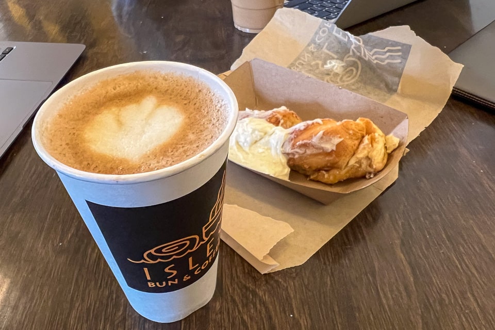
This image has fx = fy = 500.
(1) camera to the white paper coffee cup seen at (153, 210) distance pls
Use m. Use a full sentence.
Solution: The camera sees the white paper coffee cup seen at (153, 210) at a depth of 0.212 metres.
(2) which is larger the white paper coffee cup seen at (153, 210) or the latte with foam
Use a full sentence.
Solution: When sizing up the white paper coffee cup seen at (153, 210) and the latte with foam, the larger one is the white paper coffee cup.
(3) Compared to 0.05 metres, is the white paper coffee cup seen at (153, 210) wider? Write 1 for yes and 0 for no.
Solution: 1
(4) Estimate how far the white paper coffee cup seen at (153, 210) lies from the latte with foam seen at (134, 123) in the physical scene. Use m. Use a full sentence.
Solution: The actual distance between the latte with foam seen at (134, 123) and the white paper coffee cup seen at (153, 210) is close to 0.049 metres.
